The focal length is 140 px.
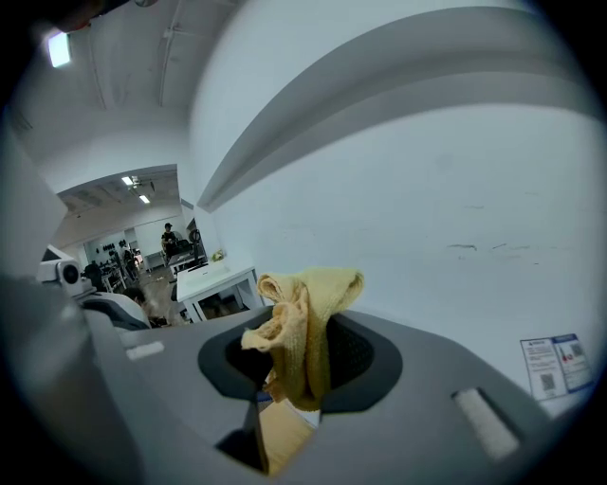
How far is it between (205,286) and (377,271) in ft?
3.331

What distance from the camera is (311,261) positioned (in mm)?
637

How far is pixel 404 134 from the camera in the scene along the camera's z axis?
281 millimetres

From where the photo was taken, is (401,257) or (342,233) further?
(342,233)

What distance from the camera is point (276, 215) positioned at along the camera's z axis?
0.740 m

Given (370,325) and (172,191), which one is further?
(172,191)

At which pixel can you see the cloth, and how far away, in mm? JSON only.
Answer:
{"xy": [306, 332], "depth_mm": 83}

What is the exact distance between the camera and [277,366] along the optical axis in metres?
0.073

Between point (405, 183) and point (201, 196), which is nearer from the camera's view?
point (405, 183)

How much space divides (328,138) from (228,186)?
40.66 inches

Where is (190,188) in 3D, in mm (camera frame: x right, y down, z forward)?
(-1471, -657, 1528)

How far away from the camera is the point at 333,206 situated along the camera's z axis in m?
0.494

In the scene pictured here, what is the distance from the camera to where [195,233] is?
172.2 cm

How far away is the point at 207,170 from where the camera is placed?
917mm

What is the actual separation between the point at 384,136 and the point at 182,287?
1422 millimetres

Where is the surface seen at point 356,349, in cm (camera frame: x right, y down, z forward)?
(3.0, 6.2, 6.5)

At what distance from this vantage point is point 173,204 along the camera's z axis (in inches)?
143.56

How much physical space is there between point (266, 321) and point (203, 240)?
2.102m
